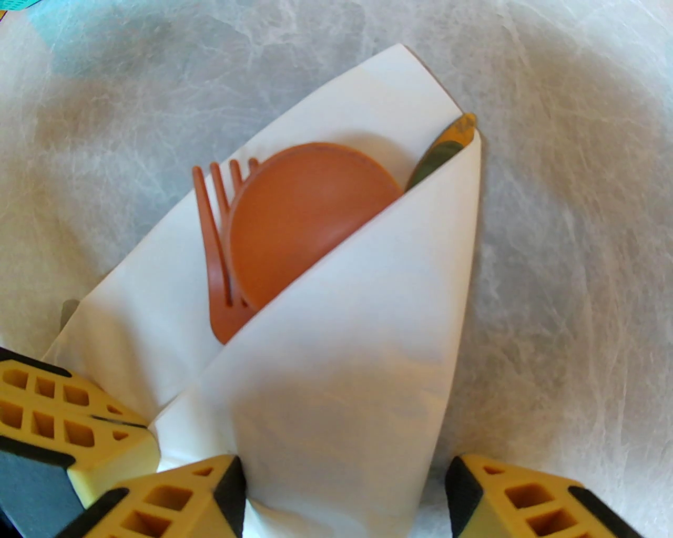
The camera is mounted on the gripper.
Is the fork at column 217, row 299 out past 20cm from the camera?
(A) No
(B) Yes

(A) No

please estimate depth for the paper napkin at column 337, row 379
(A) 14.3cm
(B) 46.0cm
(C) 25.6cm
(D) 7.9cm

(D) 7.9cm

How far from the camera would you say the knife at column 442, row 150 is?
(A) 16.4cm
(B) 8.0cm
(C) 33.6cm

(B) 8.0cm

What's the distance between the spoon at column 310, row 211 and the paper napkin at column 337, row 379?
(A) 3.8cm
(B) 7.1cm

(A) 3.8cm

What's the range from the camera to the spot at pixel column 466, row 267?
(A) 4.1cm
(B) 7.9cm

(B) 7.9cm

